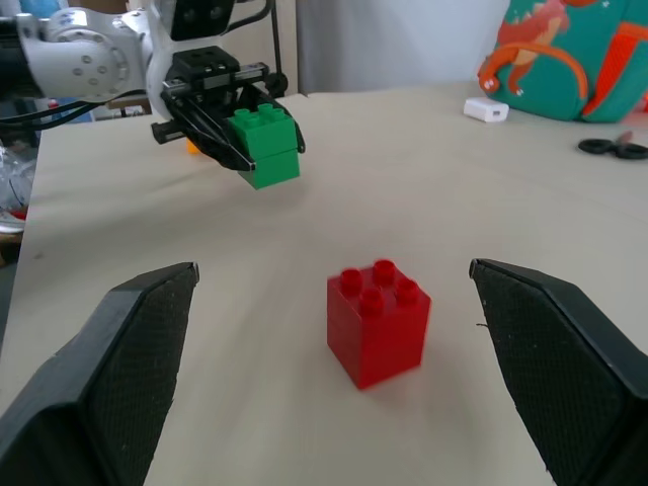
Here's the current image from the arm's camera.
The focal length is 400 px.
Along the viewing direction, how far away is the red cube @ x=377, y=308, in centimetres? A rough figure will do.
I'd say 15 centimetres.

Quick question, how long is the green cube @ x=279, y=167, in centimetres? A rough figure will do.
Somewhere around 4 centimetres.

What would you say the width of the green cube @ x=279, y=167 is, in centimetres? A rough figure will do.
About 2 centimetres across.

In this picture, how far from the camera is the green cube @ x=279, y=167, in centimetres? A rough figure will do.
26 centimetres from the camera.

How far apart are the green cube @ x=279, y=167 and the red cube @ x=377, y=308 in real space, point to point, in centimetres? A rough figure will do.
About 14 centimetres.

